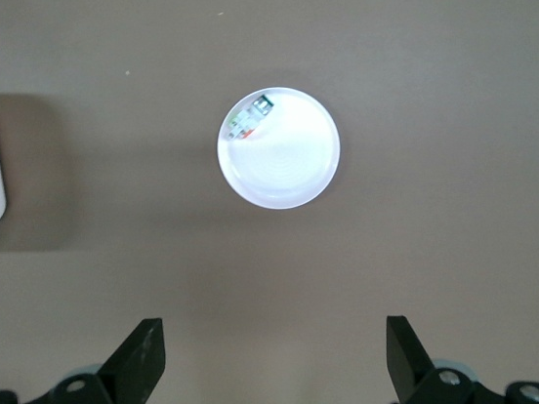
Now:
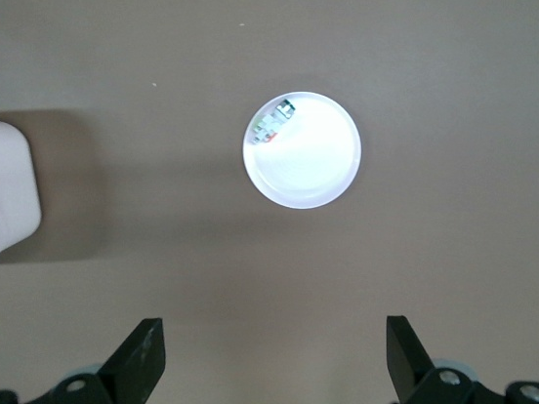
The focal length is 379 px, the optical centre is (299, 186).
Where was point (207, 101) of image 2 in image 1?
[182, 93]
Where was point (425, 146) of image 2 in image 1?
[407, 150]
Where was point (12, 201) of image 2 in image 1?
out of view
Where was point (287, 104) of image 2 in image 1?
[264, 100]
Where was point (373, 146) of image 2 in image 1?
[353, 148]
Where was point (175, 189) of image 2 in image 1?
[146, 183]
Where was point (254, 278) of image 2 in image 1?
[226, 278]
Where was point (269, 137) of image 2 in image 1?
[244, 133]
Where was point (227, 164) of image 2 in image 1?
[201, 159]
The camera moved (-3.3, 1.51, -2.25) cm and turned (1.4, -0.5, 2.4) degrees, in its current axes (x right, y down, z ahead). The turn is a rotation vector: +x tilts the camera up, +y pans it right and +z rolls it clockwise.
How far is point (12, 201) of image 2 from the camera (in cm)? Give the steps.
Same point in image 1: out of view, so can't triangulate
Estimated depth ≈ 55.6 cm
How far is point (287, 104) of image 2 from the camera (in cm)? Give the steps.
Same point in image 1: (264, 100)
Lens distortion: small
Corrected for the turn = (264, 100) rotated by (-1.4, 0.5, -2.4) degrees = (264, 111)
Shift in x = 264 - 287 = -23 px
Pixels from centre = 264 - 299 = -35 px
Depth = (focal length · move right - pixels from centre · move ahead) / shift = (379 · (-3.3) - (-35) · (-2.25)) / (-23) = (-1250.7 - 78.75) / (-23) = -1329.45 / (-23) = 57.8 cm
